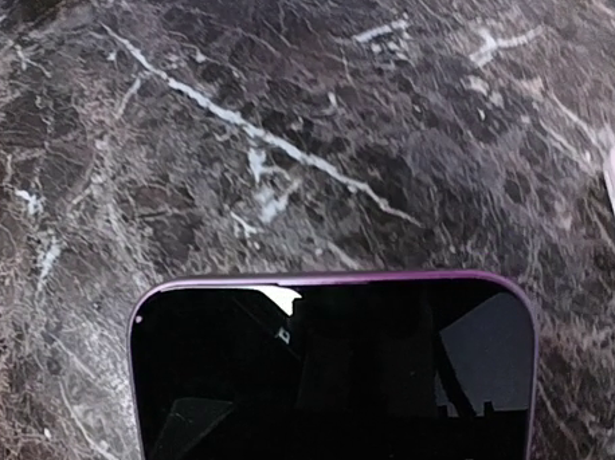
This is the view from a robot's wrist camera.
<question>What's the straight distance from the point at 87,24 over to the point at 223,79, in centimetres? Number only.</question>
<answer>15.4</answer>
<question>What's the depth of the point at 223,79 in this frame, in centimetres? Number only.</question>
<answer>26.1</answer>
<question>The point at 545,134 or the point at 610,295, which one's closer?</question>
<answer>point at 610,295</answer>
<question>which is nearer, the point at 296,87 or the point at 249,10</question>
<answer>point at 296,87</answer>
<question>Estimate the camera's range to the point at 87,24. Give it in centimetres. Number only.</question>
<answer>31.3</answer>
